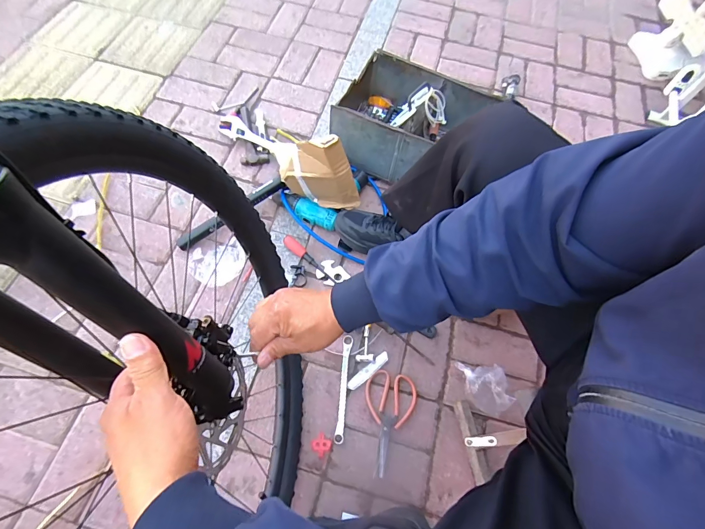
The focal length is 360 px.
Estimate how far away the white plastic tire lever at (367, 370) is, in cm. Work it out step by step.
Opposite edges: (348, 389), (387, 353)
Physical size ≈ 11.6 cm
Size in pixels = √((387 - 348)² + (389 - 353)²) = 53 px
Depth = focal length × physical size / size in pixels = 360 × 11.6 / 53 = 78.8 cm
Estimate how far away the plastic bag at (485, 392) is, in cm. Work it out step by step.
Opposite edges: (455, 362), (516, 399)
Physical size ≈ 15.2 cm
Size in pixels = √((516 - 455)² + (399 - 362)²) = 71 px
Depth = focal length × physical size / size in pixels = 360 × 15.2 / 71 = 77.1 cm
